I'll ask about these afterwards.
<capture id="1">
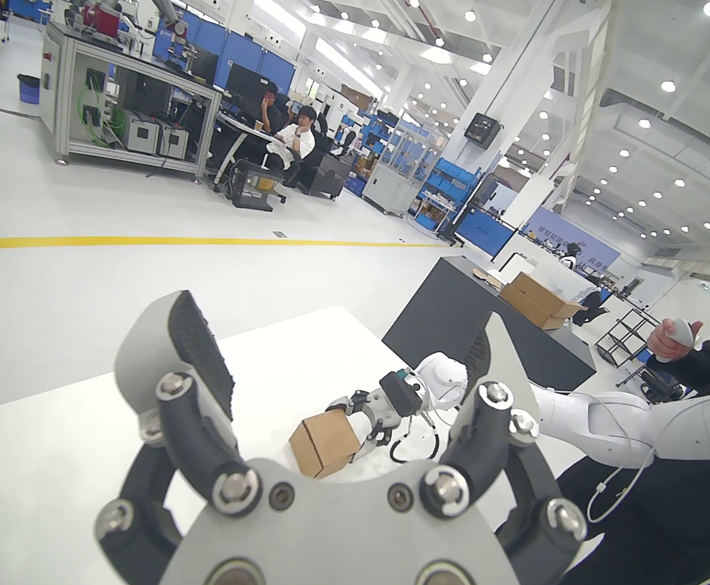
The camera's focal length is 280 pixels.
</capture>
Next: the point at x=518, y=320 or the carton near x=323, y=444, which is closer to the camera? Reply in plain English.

Out of the point at x=518, y=320 and the carton near x=323, y=444, closest to the camera is the carton near x=323, y=444.

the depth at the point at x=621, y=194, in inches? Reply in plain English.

Seen from the camera, the point at x=621, y=194 lies at a depth of 265.4 inches.

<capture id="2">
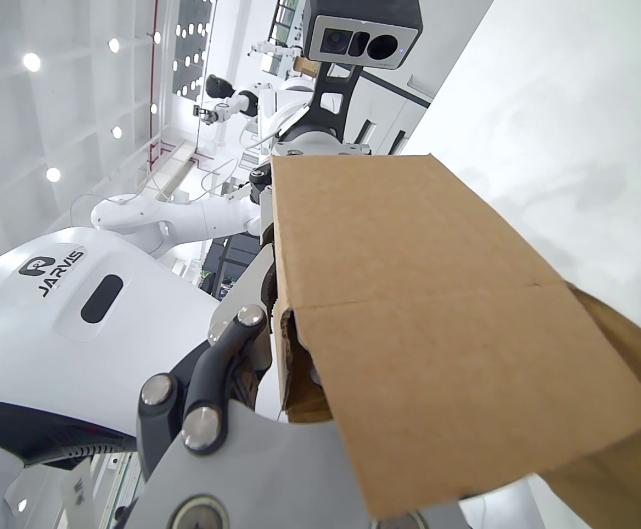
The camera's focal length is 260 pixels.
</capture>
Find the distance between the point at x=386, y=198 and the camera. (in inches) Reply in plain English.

The point at x=386, y=198 lies at roughly 3.8 inches from the camera.

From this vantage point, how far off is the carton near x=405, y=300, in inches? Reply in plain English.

Looking through the camera, the carton near x=405, y=300 is about 2.6 inches away.

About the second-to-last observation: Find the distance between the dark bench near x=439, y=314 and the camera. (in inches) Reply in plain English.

The dark bench near x=439, y=314 has a depth from the camera of 51.4 inches.

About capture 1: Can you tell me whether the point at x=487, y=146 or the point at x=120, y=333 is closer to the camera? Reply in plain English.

Looking at the point at x=487, y=146 and the point at x=120, y=333, the camera sits closer to the point at x=120, y=333.

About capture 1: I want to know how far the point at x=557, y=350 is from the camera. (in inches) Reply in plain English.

The z-distance from the camera to the point at x=557, y=350 is 42.3 inches.

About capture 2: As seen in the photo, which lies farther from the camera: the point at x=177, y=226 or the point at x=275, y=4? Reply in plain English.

Out of the point at x=177, y=226 and the point at x=275, y=4, the one further from the camera is the point at x=275, y=4.

